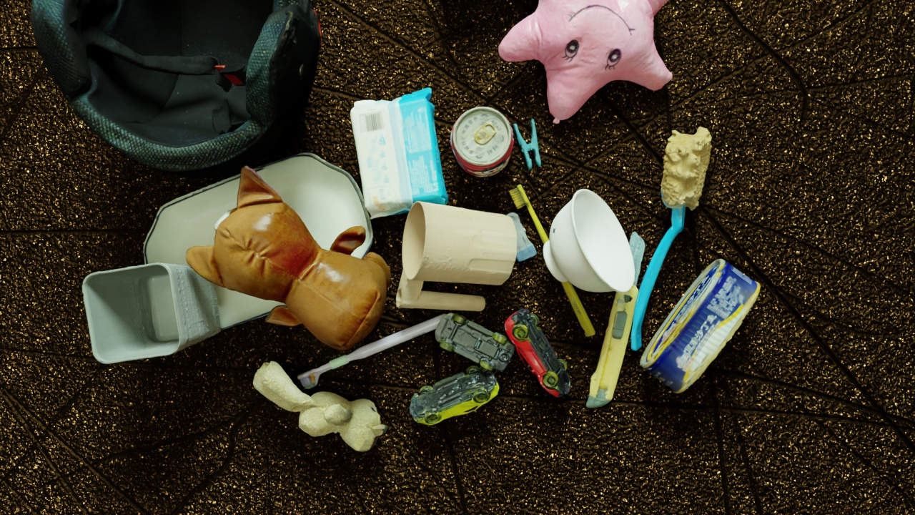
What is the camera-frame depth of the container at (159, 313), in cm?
68.8
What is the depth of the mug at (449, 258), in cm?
71.3
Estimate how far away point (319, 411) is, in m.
0.70
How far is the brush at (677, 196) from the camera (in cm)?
72.0
